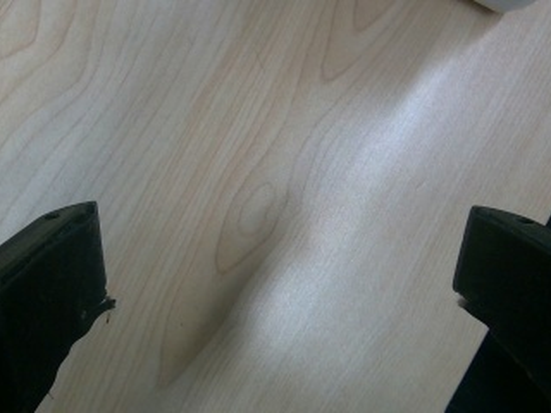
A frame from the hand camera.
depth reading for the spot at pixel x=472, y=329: 183 mm.
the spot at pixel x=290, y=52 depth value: 170 mm.
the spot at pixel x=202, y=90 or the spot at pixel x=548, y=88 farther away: The spot at pixel x=548, y=88.
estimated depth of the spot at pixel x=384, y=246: 176 mm.
